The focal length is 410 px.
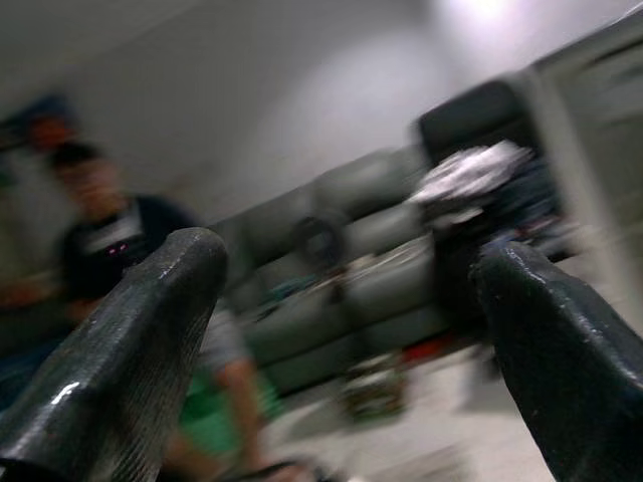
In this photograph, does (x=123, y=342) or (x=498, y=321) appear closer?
(x=123, y=342)

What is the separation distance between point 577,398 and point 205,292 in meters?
0.072

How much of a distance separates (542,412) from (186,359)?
0.068 meters

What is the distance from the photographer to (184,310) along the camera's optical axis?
0.076 m

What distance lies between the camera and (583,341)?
6.4 cm

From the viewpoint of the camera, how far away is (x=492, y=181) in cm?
98.8

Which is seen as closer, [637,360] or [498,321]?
[637,360]

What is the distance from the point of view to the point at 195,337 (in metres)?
0.083

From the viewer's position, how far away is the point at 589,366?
0.207ft

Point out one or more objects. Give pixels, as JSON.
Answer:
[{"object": "seated person", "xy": [111, 242]}]

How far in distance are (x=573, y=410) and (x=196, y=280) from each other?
72mm

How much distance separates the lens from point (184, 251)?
0.276 ft

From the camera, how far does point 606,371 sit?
60 millimetres

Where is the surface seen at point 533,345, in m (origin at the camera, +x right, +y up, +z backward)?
(0.040, -0.021, -0.077)

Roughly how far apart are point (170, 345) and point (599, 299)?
0.075 metres

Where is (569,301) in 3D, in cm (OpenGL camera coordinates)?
(4.3, -1.1, -7.0)

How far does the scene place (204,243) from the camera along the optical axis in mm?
92
